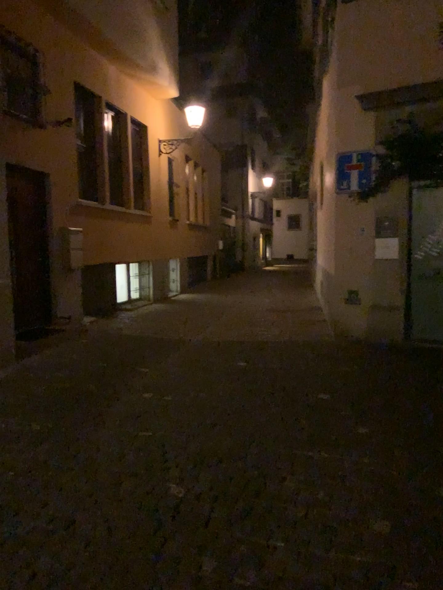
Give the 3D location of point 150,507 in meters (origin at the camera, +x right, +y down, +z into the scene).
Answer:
(-0.40, 1.25, 2.80)

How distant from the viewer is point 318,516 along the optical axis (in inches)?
106

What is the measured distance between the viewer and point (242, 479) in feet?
10.1

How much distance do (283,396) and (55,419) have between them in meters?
2.02

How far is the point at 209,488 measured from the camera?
2982mm

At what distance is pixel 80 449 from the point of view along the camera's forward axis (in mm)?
3521

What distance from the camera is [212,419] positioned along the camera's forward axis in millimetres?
4051

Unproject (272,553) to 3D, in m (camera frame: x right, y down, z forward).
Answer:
(0.25, 1.30, 2.40)

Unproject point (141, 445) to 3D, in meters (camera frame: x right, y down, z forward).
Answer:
(-0.58, 1.15, 3.59)

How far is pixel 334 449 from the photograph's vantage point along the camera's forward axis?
11.3 ft

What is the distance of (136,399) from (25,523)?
2009mm

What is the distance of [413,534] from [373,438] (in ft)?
3.71

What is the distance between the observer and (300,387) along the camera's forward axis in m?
4.78

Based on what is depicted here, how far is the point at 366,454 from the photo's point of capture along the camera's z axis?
3.37 meters

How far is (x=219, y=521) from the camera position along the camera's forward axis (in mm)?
2664
